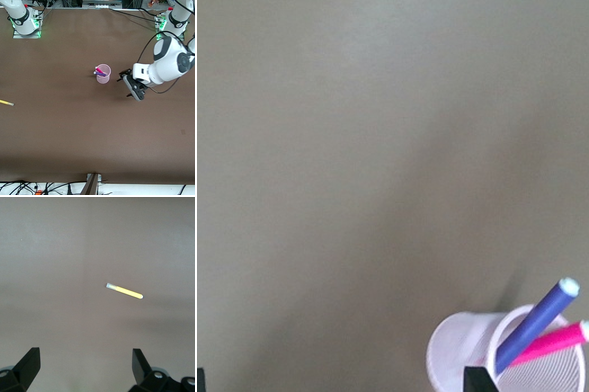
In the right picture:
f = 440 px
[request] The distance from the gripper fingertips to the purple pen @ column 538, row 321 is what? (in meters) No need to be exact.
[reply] 0.21 meters
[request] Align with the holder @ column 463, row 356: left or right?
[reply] right
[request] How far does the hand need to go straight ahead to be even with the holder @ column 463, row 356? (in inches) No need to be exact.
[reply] 8 inches
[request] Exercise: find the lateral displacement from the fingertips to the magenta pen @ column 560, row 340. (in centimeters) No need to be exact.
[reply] right: 16 centimeters
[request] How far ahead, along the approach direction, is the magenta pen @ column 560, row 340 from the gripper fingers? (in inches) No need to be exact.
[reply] 7 inches
